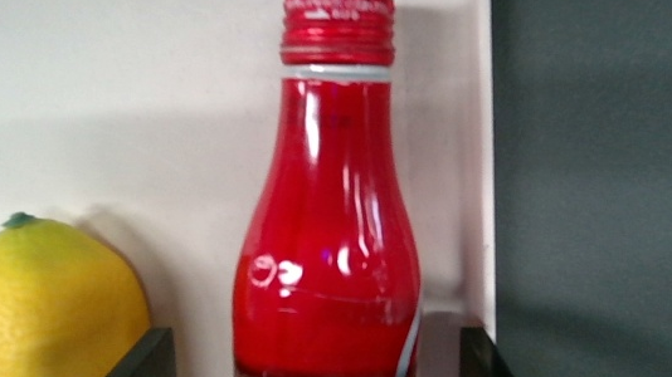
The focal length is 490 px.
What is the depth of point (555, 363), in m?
0.161
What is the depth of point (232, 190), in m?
0.169
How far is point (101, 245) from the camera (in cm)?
17.1
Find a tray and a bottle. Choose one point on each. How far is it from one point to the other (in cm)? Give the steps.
Tray: at (123, 57), depth ≈ 16.7 cm
Bottle: at (327, 245), depth ≈ 12.0 cm
Difference across the image ≈ 9.2 cm
Depth difference = 16.7 − 12.0 = 4.7 cm
Distance = √(difference across the image² + depth difference²) = √(9.2² + 4.7²) = 10.3 cm
